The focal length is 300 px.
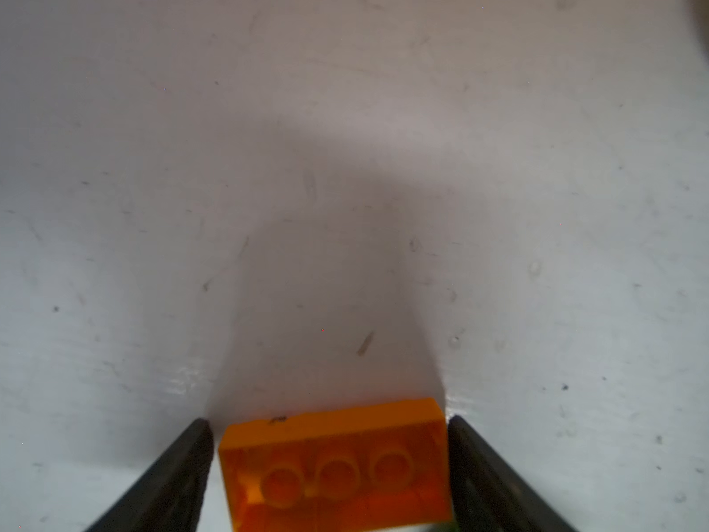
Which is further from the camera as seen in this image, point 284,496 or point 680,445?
point 680,445

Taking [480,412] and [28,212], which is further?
[480,412]

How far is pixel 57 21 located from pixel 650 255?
0.581 feet

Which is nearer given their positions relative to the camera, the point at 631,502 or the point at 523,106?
the point at 523,106

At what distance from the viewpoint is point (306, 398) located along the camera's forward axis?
96 mm

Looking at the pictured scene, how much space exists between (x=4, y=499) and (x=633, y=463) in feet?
0.689

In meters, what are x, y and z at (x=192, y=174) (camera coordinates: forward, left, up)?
(0.079, 0.046, 0.024)

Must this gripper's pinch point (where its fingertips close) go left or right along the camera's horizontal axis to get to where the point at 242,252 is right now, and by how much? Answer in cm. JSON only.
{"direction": "left", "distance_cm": 2.3}

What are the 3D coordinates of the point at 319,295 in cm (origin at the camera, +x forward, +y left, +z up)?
(9.1, 1.1, -0.8)

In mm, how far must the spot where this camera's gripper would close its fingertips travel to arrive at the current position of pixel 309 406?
8

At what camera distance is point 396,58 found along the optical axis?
8.1cm

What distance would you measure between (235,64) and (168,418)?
0.331 feet

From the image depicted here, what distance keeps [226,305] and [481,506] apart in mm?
84

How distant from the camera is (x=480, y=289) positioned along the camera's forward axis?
0.096 meters

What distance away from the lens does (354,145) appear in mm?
84

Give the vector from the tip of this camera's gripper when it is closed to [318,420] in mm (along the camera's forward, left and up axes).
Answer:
(-1, 1, 4)

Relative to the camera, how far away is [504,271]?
9.6 cm

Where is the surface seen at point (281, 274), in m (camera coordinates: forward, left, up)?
(0.088, 0.022, -0.002)

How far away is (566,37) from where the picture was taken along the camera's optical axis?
0.282 feet

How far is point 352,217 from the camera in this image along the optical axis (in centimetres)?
8.7

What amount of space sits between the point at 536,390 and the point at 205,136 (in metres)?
0.126

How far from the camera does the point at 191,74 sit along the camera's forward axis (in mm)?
75

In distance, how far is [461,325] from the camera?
0.321 ft

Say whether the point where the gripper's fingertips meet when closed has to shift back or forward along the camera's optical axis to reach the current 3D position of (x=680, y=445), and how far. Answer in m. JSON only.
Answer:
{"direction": "forward", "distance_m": 0.020}

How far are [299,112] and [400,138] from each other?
2.9cm
